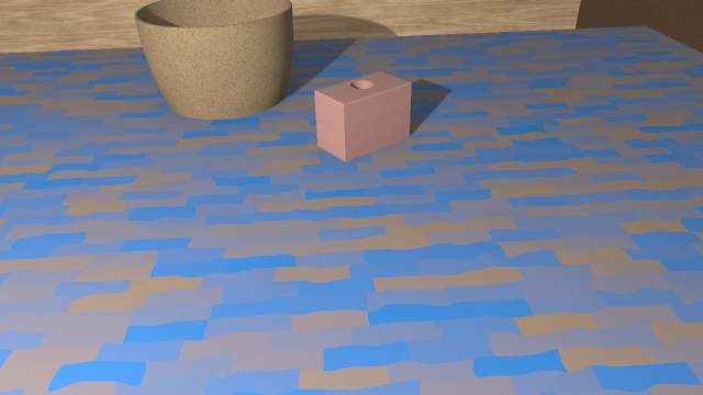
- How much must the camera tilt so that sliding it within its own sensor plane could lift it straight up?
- about 32°
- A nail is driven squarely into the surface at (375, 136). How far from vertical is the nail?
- about 90°
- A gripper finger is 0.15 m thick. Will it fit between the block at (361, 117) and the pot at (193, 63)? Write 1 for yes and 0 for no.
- 0
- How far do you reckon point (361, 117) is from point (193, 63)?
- about 0.15 m
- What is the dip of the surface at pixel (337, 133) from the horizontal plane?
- about 90°
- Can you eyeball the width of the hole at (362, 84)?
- about 0.02 m
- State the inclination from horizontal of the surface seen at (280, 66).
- about 81°
